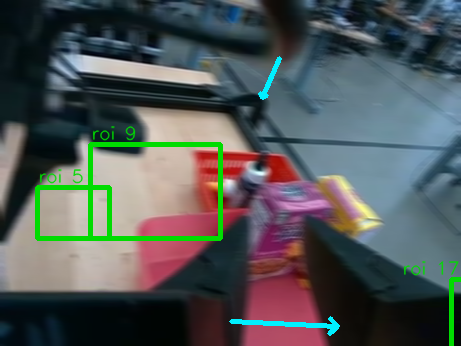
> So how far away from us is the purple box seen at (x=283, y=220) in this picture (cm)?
30.2 centimetres.
